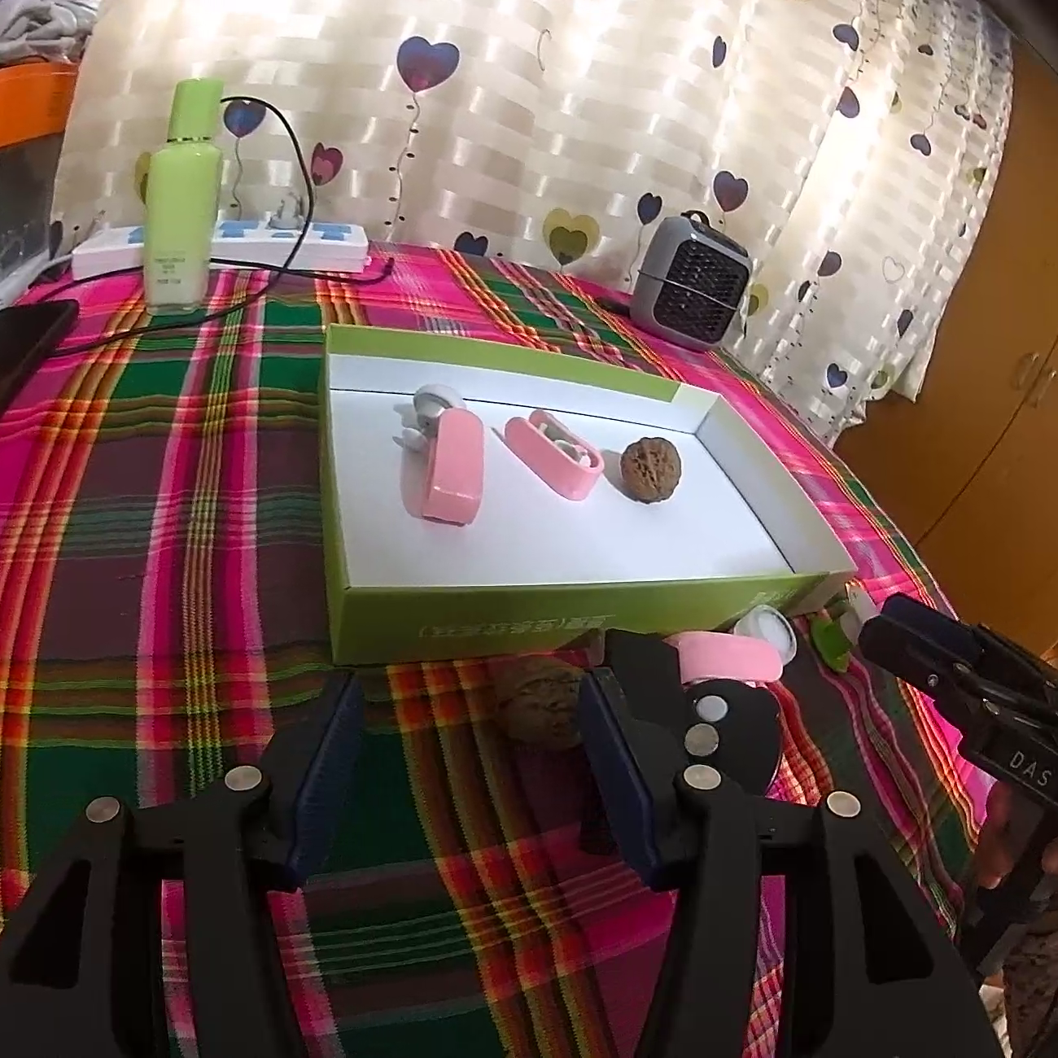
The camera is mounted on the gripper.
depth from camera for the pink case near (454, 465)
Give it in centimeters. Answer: 17.4
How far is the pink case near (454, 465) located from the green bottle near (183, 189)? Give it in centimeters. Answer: 23.3
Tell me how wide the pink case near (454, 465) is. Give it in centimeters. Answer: 2.0
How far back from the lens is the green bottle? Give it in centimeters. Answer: 19.1
